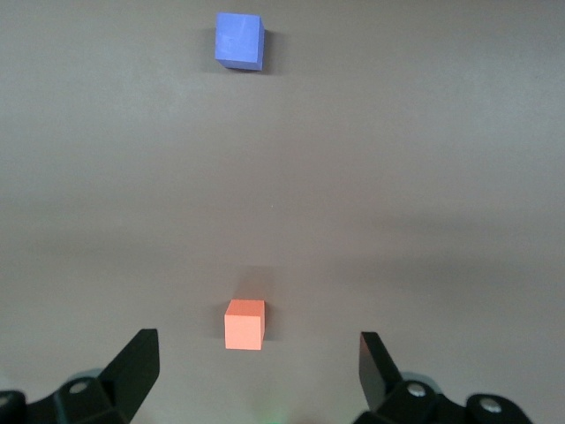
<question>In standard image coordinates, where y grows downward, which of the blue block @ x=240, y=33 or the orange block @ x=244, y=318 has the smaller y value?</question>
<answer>the blue block</answer>
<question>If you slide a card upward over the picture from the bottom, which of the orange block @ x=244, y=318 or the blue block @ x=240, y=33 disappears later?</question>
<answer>the blue block</answer>
